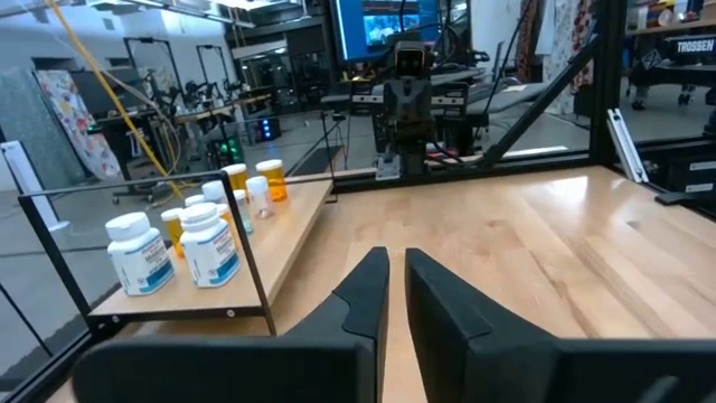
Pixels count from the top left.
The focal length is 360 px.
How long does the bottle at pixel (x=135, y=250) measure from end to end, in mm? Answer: That's around 89 millimetres.
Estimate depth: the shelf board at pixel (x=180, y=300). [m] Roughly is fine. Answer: It's about 0.37 metres away.
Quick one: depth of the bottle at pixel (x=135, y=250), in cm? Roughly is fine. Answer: Close to 38 centimetres.
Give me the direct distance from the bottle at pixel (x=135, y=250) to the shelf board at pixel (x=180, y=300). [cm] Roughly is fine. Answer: 7 centimetres
